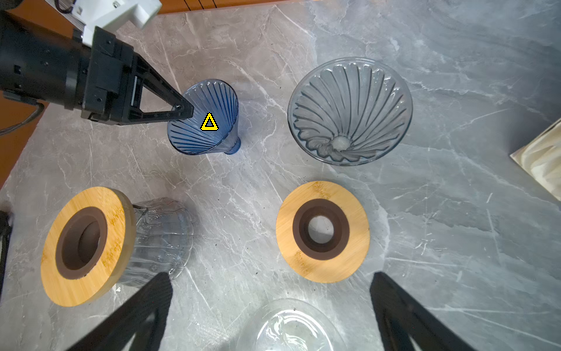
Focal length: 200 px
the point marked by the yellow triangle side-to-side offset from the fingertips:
left: 8.9 cm
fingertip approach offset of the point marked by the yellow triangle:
21.9 cm
